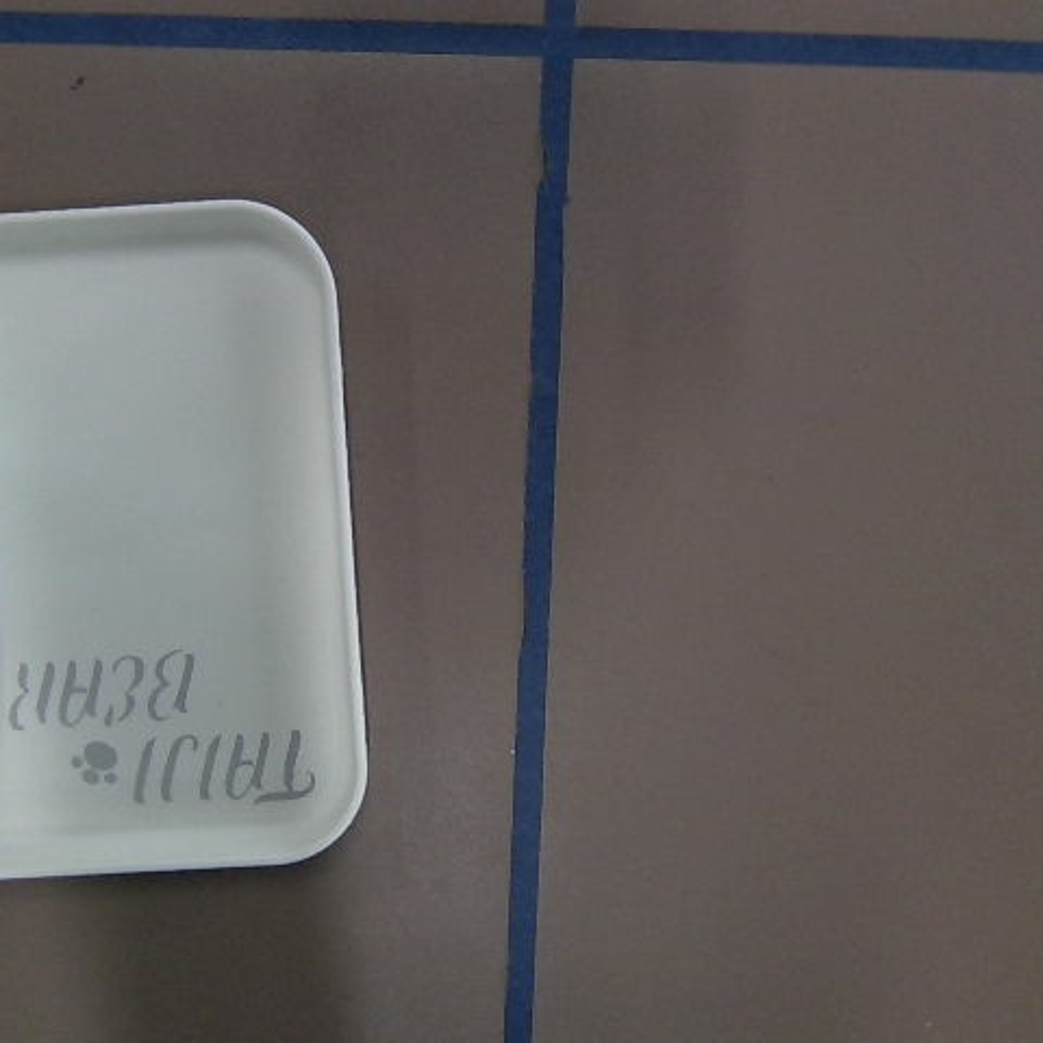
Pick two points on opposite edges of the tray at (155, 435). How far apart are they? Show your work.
Physical span ≈ 22.5 cm
Edge pixels: (20, 214), (56, 875)
Apparent span = √((56 - 20)² + (875 - 214)²) = 662 px
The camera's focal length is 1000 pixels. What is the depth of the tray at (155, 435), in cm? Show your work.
Depth = focal length · physical span / apparent span = 1000 · 22.5 / 662 = 34.0 cm
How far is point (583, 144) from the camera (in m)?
0.334
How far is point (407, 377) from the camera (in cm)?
34.0
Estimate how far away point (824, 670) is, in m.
0.350
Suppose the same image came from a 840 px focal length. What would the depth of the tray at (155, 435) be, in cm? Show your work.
Depth = focal length · physical span / apparent span = 840 · 22.5 / 662 = 28.5 cm
